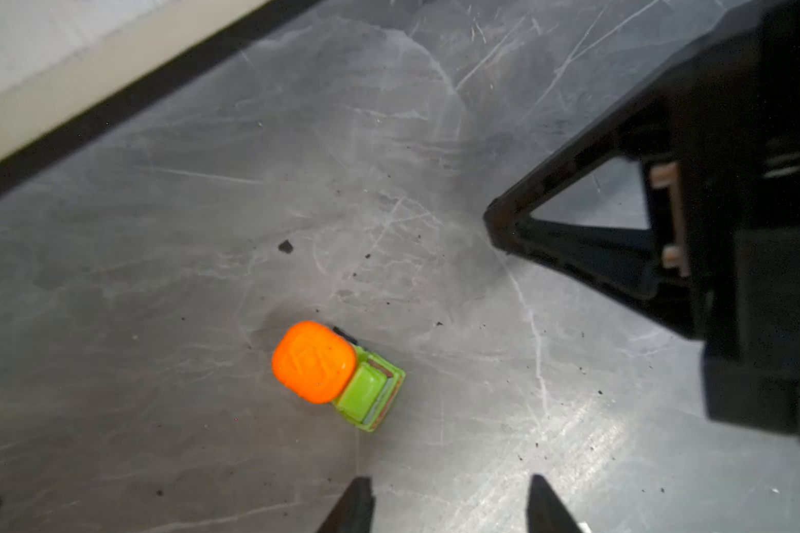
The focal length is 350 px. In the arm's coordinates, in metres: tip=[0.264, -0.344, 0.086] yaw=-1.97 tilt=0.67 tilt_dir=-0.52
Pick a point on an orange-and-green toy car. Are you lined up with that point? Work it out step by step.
Orange-and-green toy car: pixel (325, 367)
Spot straight below the gripper: (431, 444)
Gap right in the image: about -0.043 m
Gap up in the image: about 0.034 m
Image right, in the arm's axes = (cos(yaw), sin(yaw)) = (cos(-1.97), sin(-1.97)) = (-0.389, -0.921)
Image up, in the arm's axes = (-sin(yaw), cos(yaw)) = (0.921, -0.389)
Move = gap right * image right + gap up * image up = -0.043 * (-0.389, -0.921) + 0.034 * (0.921, -0.389) = (0.048, 0.026) m
New position = tip + move = (0.264, -0.344) + (0.048, 0.026) = (0.312, -0.318) m
Distance to move = sqrt(0.048^2 + 0.026^2) = 0.055 m
Lined up (within 0.02 m)? 0.055 >= 0.02, so no
